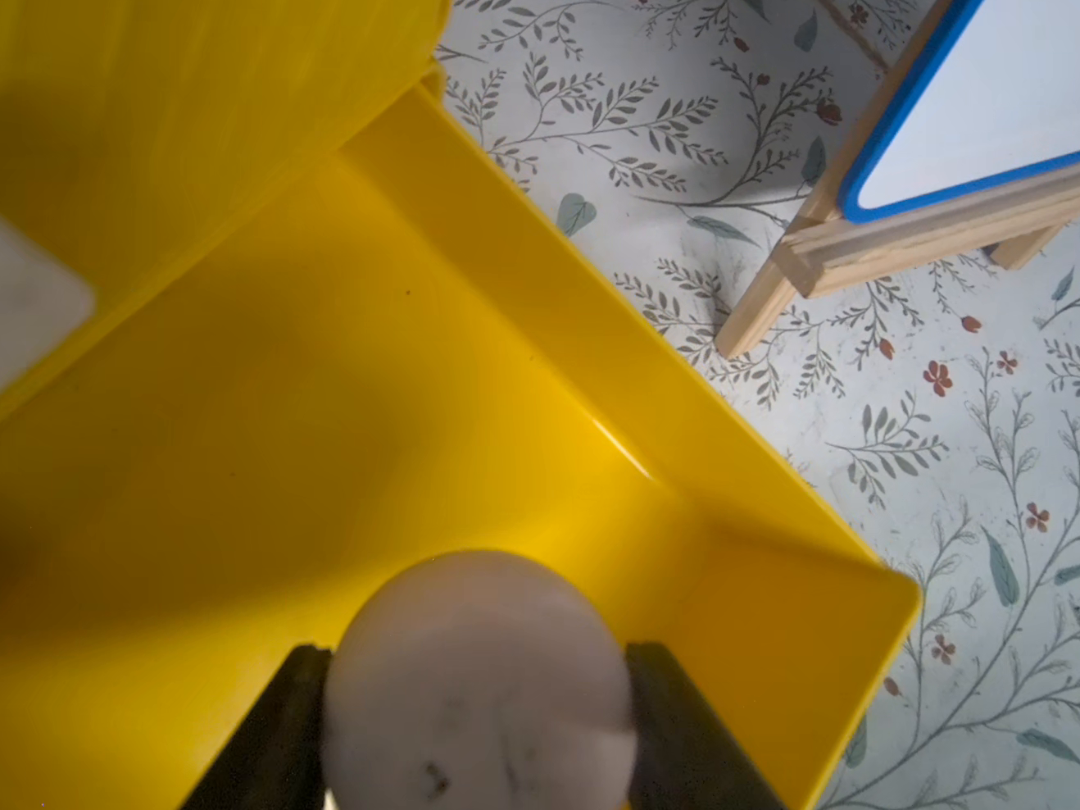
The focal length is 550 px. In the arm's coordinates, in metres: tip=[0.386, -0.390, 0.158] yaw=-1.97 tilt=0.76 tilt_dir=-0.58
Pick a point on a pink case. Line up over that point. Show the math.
Pink case: pixel (476, 730)
Going straight down, the gripper lands at: (471, 672)
Offset right in the image: about -0.003 m
Offset up in the image: about 0.000 m
Image right, in the arm's axes = (cos(yaw), sin(yaw)) = (cos(-1.97), sin(-1.97)) = (-0.389, -0.921)
Image up, in the arm's axes = (-sin(yaw), cos(yaw)) = (0.921, -0.389)
Move = offset right * image right + offset up * image up = -0.003 * (-0.389, -0.921) + 0.000 * (0.921, -0.389) = (0.001, 0.003) m
New position = tip + move = (0.386, -0.390) + (0.001, 0.003) = (0.387, -0.387) m
Length of the move = sqrt(0.001^2 + 0.003^2) = 0.003 m
Lined up before the move (within 0.02 m)? 0.003 < 0.02, so yes
